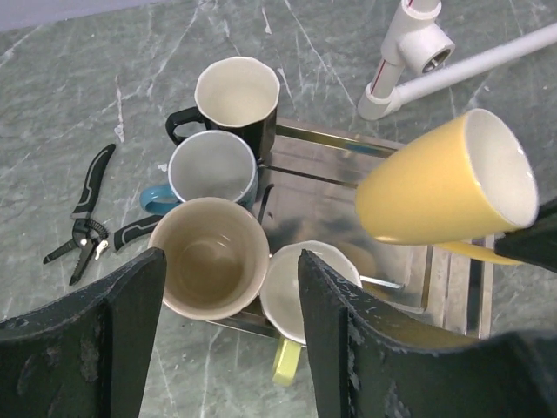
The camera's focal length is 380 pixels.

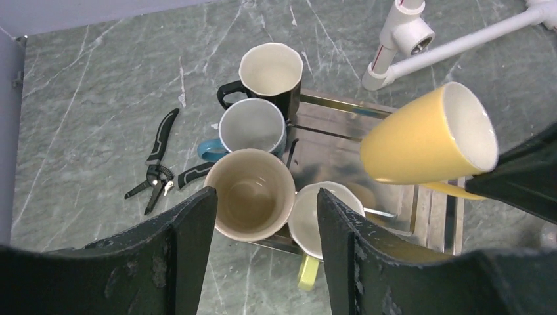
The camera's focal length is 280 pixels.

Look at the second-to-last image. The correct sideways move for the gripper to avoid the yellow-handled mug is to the left.
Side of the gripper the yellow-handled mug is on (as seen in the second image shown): right
